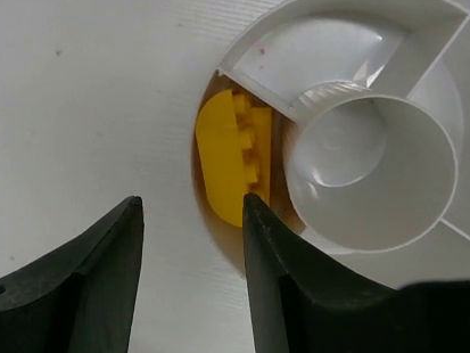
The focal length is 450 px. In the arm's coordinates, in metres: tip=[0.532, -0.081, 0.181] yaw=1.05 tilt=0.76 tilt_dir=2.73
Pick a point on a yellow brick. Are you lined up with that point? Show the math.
Yellow brick: at (229, 161)
Going straight down, the gripper lands at: (210, 174)
Error right in the picture ≈ 0.009 m
Error up in the picture ≈ 0.006 m
Picture right, in the arm's axes = (cos(yaw), sin(yaw)) = (cos(1.05), sin(1.05)) = (0.498, 0.867)
Picture up, in the arm's axes = (-sin(yaw), cos(yaw)) = (-0.867, 0.498)
Move = error right × picture right + error up × picture up = 0.009 × (0.498, 0.867) + 0.006 × (-0.867, 0.498) = (-0.001, 0.011) m
Target = tip + move = (0.532, -0.081) + (-0.001, 0.011) = (0.531, -0.070) m
Length of the move = √((-0.001)² + 0.011²) = 0.011 m
Lined up (within 0.02 m)? 0.011 < 0.02, so yes
